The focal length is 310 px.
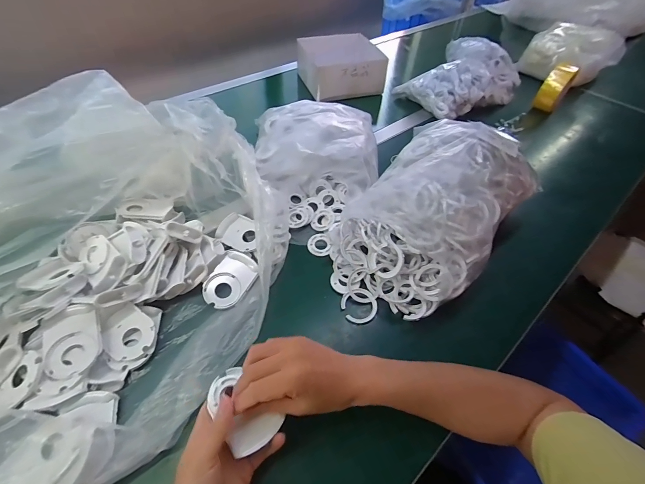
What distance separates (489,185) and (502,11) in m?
1.637

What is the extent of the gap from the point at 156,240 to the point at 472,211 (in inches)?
17.65

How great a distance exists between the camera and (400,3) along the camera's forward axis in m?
1.662

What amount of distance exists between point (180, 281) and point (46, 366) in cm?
16.2

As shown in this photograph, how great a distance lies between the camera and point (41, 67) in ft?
4.350

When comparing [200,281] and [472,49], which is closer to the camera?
[200,281]

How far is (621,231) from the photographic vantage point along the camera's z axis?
1030 millimetres

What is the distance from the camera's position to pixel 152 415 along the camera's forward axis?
34.2 cm

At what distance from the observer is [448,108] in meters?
0.773

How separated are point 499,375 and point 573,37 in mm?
1041

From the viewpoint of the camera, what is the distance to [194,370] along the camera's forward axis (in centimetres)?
37.6

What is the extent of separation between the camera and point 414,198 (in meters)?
0.437

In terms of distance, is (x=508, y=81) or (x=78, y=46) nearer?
(x=508, y=81)

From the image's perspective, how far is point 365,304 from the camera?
17.72 inches

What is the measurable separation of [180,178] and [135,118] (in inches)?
4.10

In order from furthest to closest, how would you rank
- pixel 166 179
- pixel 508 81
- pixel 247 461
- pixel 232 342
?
1. pixel 508 81
2. pixel 166 179
3. pixel 232 342
4. pixel 247 461

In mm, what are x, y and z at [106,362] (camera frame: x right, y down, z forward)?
(-264, 146, 375)

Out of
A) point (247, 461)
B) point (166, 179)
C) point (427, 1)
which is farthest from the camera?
point (427, 1)

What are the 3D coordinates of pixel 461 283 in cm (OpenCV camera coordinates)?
(19.4, 5.8, 42.9)

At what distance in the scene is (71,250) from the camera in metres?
0.452

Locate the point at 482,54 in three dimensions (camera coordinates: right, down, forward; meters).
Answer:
(0.448, -0.523, 0.859)

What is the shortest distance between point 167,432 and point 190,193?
1.109 ft
